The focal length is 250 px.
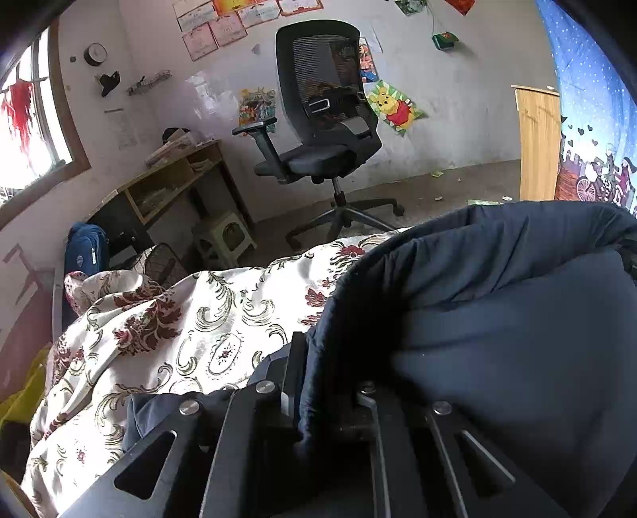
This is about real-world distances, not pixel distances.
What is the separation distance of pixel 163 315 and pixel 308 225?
98.7cm

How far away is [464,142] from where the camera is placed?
148.2cm

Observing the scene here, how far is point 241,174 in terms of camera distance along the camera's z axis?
5.301 ft

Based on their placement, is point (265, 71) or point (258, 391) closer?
point (258, 391)

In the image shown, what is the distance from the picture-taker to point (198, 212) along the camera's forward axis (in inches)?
66.19

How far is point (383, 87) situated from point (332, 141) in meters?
1.054

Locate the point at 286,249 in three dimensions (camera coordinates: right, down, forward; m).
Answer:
(-0.166, -0.162, 1.396)

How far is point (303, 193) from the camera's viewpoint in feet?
5.716

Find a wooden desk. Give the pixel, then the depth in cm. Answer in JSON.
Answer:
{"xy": [175, 179], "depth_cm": 92.2}

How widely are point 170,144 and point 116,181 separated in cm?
40.7

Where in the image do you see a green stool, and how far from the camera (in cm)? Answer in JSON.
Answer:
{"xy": [225, 237], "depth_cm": 135.6}

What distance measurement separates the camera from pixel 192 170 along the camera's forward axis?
102.8 cm

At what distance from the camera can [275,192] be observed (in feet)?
5.657

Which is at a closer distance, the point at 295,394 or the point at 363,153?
the point at 295,394

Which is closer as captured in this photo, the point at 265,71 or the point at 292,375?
the point at 292,375

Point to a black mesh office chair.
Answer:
[323,120]

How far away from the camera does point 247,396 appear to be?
0.242ft

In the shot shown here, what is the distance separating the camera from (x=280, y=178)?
0.875m

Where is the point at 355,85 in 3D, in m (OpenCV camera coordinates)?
(0.160, -0.771, 0.753)

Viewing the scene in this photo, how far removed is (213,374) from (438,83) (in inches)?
81.88

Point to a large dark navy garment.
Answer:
(498, 311)
